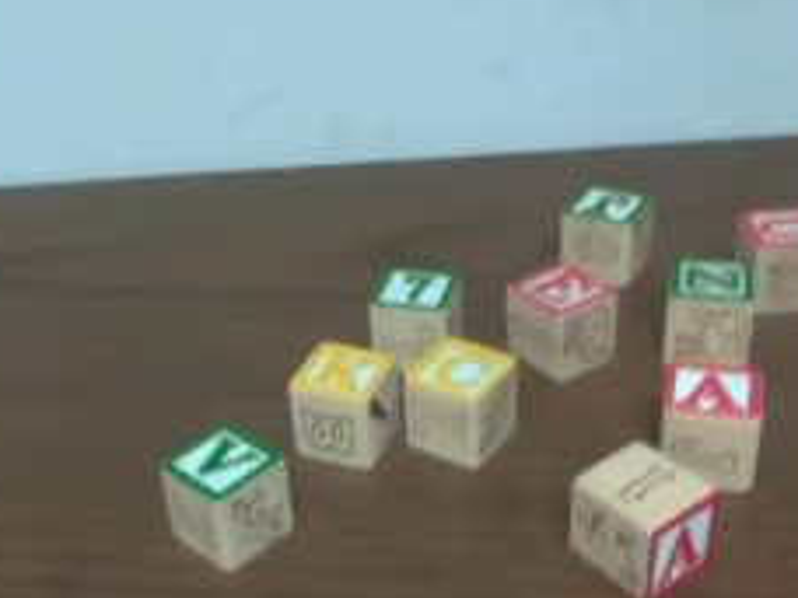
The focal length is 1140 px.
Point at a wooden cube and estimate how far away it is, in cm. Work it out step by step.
Location: (642, 505)
Edge pixels: (578, 476), (706, 561)
Apparent span = √((706 - 578)² + (561 - 476)²) = 154 px
True span ≈ 4.5 cm
Depth = focal length · true span / apparent span = 1140 · 4.5 / 154 = 33.3 cm
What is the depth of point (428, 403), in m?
0.388
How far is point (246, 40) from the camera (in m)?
0.589
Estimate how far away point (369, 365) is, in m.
0.400
